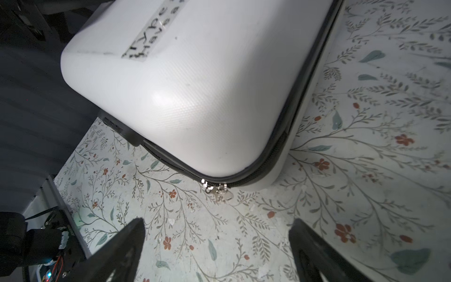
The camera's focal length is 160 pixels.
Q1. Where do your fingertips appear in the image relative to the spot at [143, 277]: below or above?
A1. Above

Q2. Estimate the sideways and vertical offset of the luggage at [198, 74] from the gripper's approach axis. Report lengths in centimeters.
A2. Left by 0.8 centimeters, then up by 7.8 centimeters

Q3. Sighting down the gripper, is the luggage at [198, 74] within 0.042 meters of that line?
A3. No

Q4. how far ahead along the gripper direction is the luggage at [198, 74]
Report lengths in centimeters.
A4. Roughly 2.1 centimeters

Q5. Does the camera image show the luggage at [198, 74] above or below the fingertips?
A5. Above

